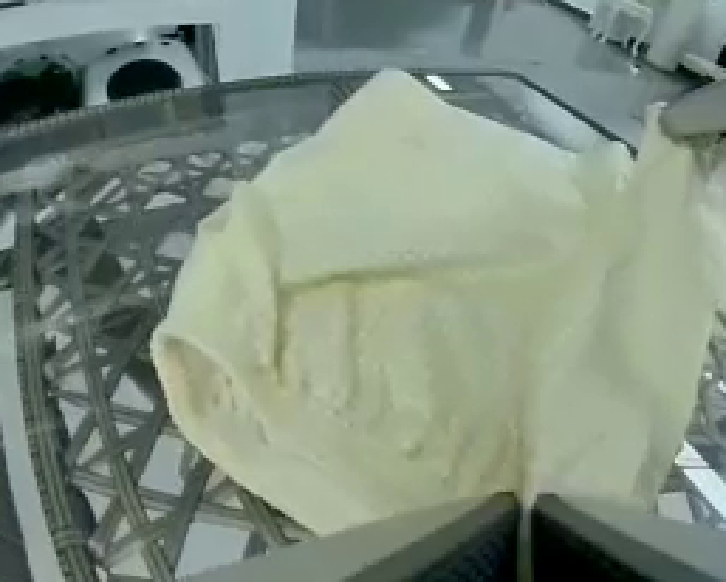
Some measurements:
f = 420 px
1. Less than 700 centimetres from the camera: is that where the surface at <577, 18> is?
yes
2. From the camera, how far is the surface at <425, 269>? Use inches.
That's 9.1 inches.
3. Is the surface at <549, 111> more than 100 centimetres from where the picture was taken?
no
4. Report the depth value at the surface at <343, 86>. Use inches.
Roughly 17.2 inches from the viewpoint.
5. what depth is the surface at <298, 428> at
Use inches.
Maybe 6.5 inches.
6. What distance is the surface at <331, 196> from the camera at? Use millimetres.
269 millimetres.
